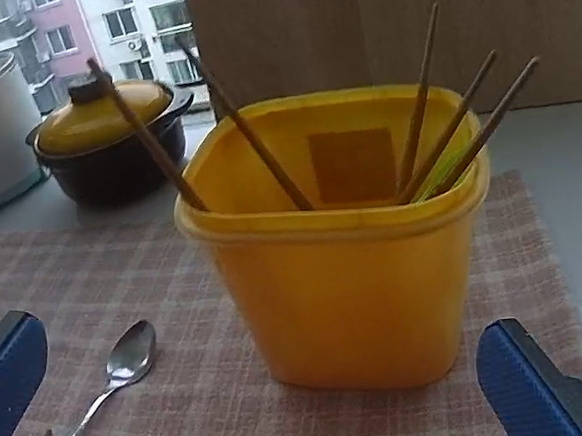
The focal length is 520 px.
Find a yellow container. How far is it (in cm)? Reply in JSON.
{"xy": [339, 287], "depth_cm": 22.3}
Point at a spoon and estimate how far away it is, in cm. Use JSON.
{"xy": [131, 355], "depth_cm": 33.7}
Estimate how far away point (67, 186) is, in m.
0.521
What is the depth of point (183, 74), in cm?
71.3
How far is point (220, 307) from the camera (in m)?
0.372
